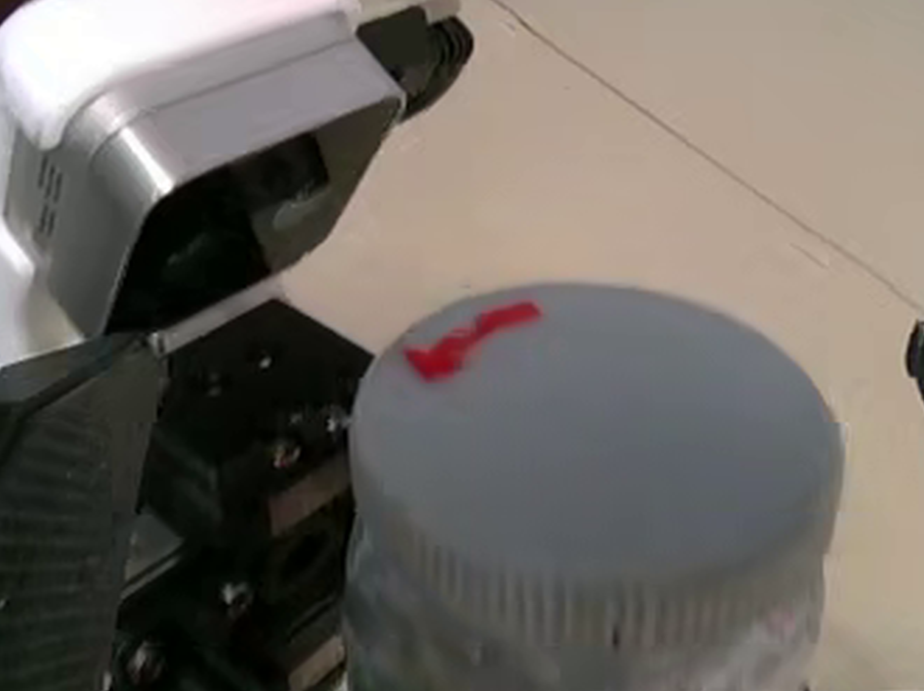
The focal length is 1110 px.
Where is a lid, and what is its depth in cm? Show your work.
Pixel: (595, 429)
Endpoints: (350, 451), (839, 483)
Span in pixels = sqrt((839 - 350)**2 + (483 - 451)**2) = 490 px
Real span ~ 4.1 cm
Distance from the camera = focal length * real span / span in pixels = 1110 * 4.1 / 490 = 9.3 cm
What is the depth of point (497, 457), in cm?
9.4
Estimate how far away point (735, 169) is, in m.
0.49
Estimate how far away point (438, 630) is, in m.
0.09
